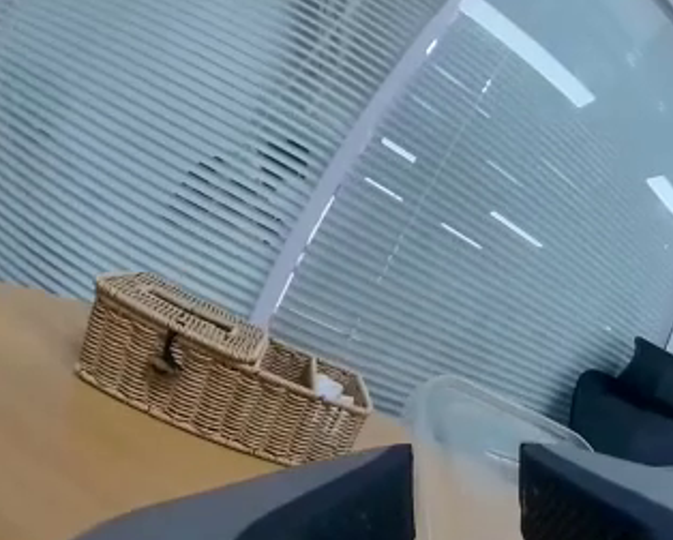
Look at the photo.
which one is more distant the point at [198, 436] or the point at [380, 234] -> the point at [380, 234]
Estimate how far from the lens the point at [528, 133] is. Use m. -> 0.633 metres
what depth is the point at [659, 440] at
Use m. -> 0.524 metres
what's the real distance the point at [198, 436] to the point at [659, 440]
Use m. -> 1.081 metres
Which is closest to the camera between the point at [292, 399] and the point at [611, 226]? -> the point at [292, 399]
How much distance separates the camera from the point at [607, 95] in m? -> 0.623 metres
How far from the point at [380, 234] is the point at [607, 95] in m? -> 0.761 metres
